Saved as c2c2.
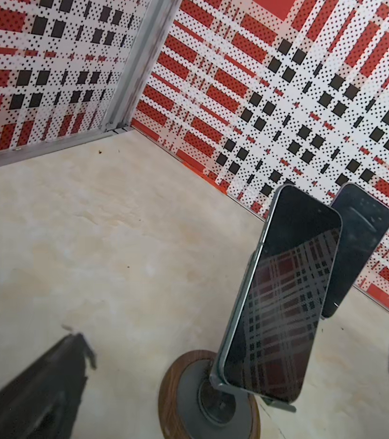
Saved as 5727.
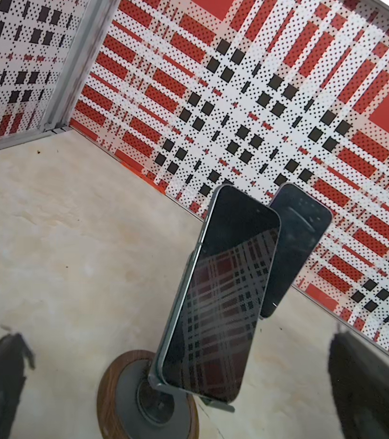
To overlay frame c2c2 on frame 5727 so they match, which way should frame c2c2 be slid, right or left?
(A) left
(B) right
(A)
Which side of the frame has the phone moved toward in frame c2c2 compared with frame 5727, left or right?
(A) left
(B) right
(B)
